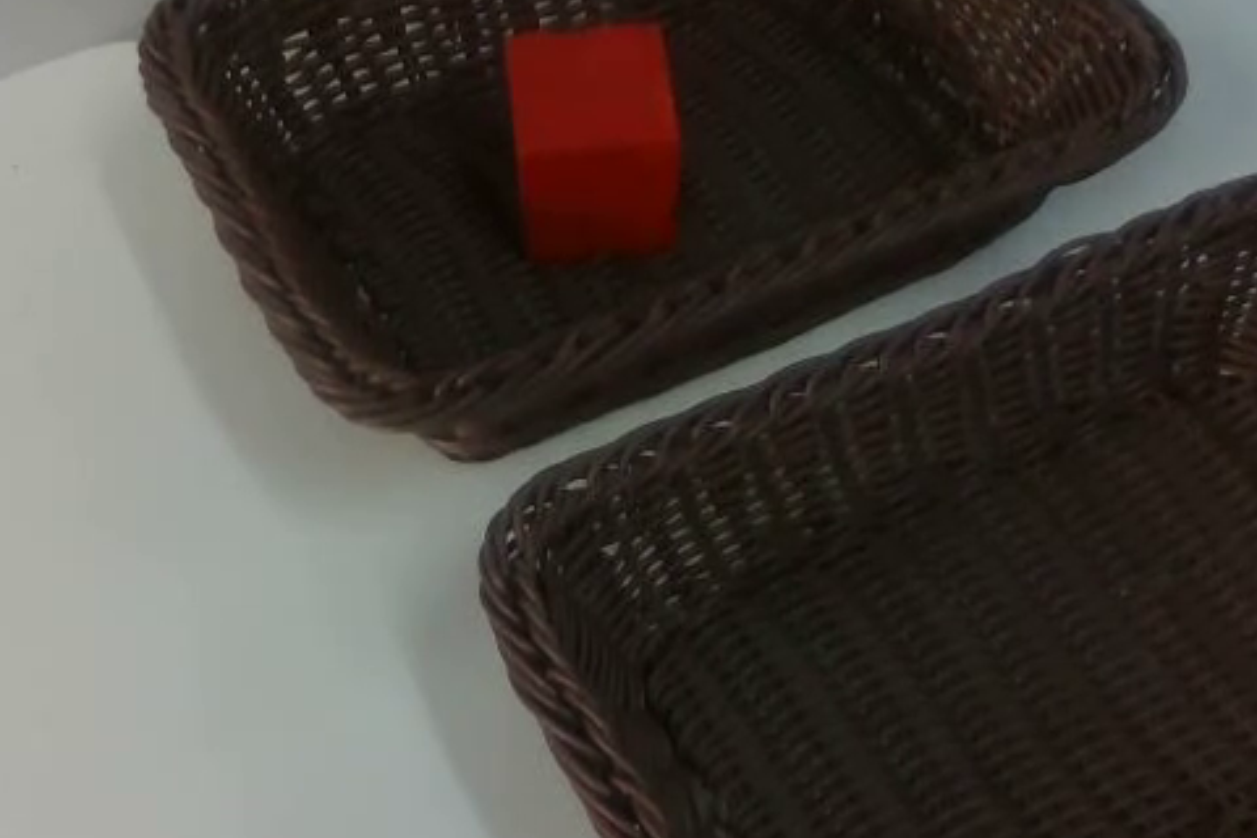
- the red cube distance to camera: 48 cm
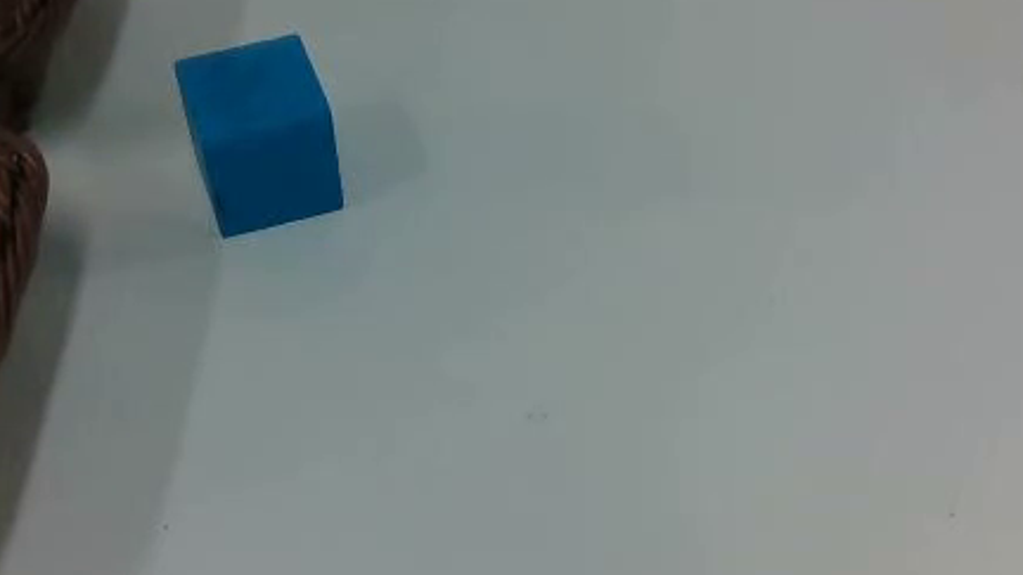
- the blue cube distance to camera: 52 cm
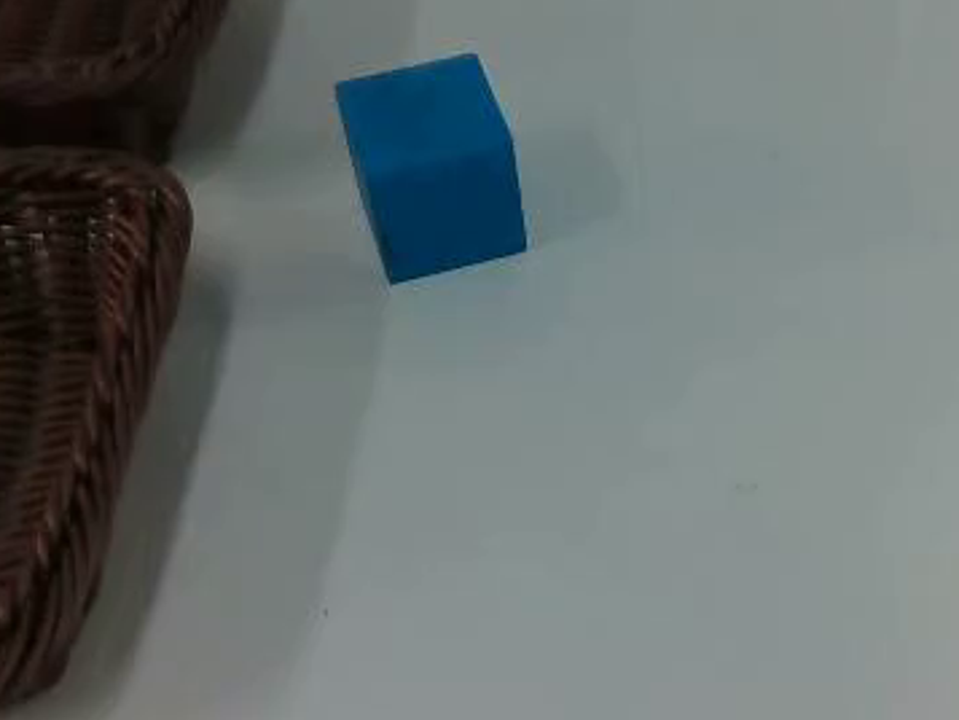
- the blue cube distance to camera: 52 cm
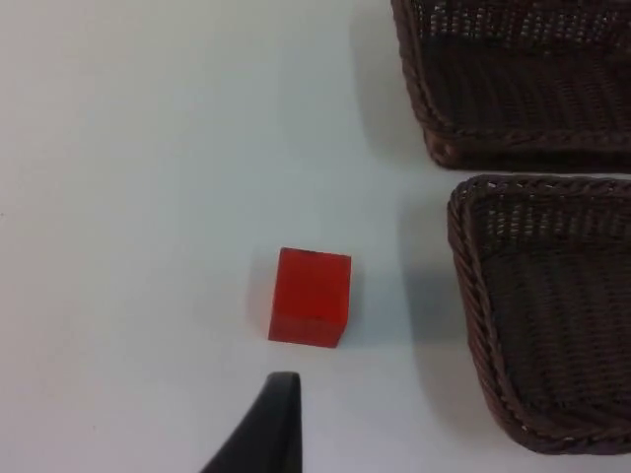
- the red cube distance to camera: 39 cm
